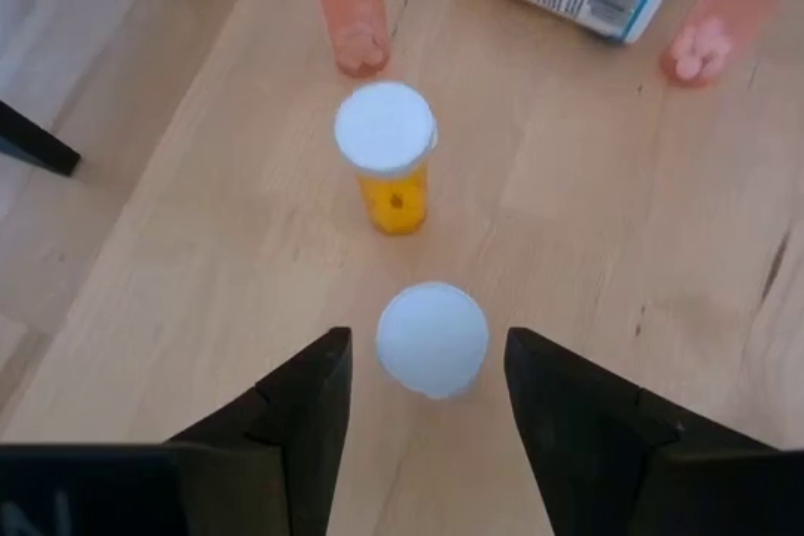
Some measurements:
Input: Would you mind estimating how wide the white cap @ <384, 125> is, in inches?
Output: 1.0 in
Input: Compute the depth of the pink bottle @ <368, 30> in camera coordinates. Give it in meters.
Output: 0.175 m
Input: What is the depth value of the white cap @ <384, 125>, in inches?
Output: 4.9 in
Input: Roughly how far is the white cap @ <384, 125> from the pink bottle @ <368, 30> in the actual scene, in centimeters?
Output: 7.2 cm
